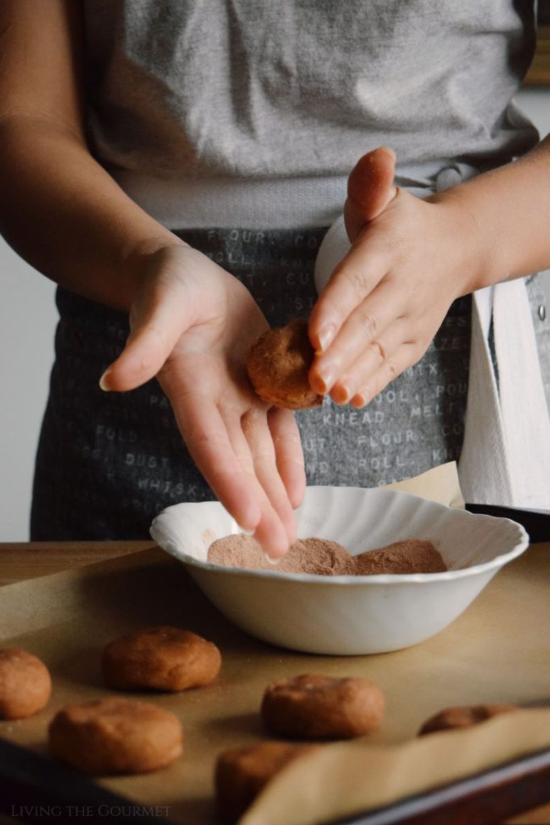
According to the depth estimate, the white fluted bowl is 755 millimeters from the camera.
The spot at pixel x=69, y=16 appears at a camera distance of 1049 millimeters.
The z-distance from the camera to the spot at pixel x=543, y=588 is 876 millimeters.
